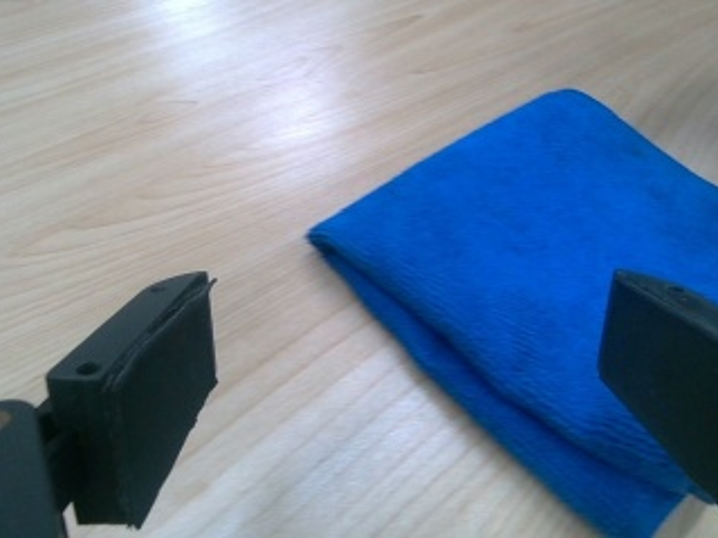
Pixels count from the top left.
From the camera's viewpoint, the farther of the spot at pixel (x=492, y=72) and the cloth @ (x=564, y=279) is the spot at pixel (x=492, y=72).
The camera is separated from the spot at pixel (x=606, y=169) by 21.2 centimeters.
From where the picture was taken, the spot at pixel (x=562, y=131) is about 21.8 centimeters away.
The extra depth of the spot at pixel (x=449, y=263) over the spot at pixel (x=649, y=368) is 8.5 centimeters.
The scene depth at the spot at pixel (x=339, y=218) is 18.6 centimeters.
Relative to the camera, the spot at pixel (x=622, y=288) sits at a depth of 9.2 centimeters.
